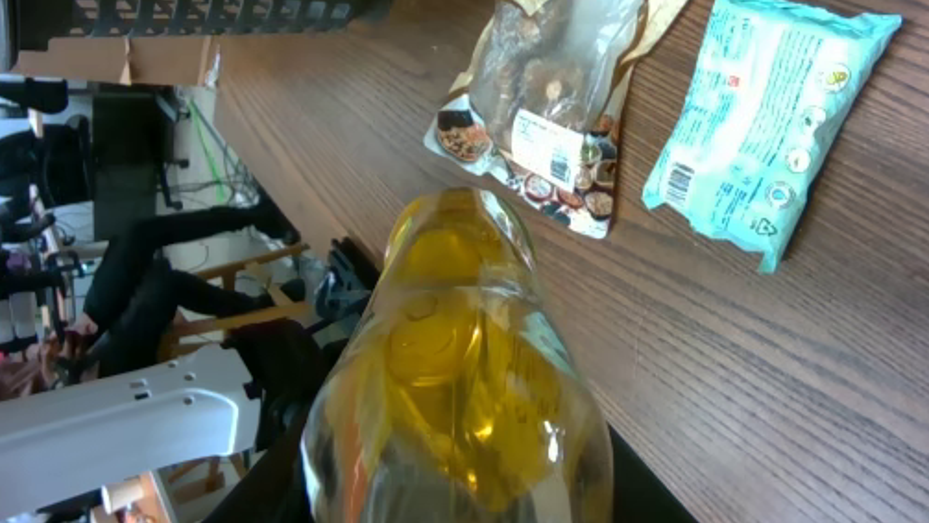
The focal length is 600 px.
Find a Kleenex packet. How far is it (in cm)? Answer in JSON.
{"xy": [787, 54], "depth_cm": 26.0}
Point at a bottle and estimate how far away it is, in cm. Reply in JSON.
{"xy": [455, 438], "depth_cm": 6.9}
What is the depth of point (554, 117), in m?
0.36
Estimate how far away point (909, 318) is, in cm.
26.1
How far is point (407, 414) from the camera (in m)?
0.07
